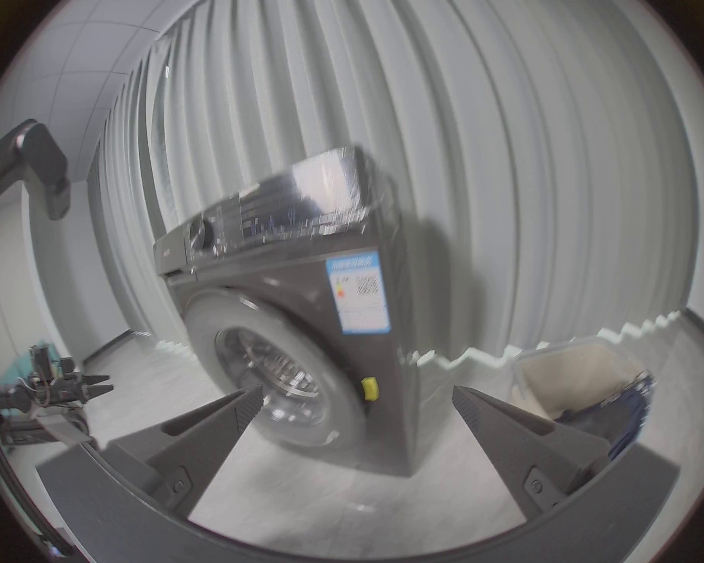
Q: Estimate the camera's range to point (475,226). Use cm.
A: approx. 71.2 cm
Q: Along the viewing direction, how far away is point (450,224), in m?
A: approx. 0.666 m
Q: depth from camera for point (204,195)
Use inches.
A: approx. 37.0 in
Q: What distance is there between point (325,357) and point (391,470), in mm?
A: approx. 513 mm
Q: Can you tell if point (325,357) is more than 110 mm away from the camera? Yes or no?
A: yes
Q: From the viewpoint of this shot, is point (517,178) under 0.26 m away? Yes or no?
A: no
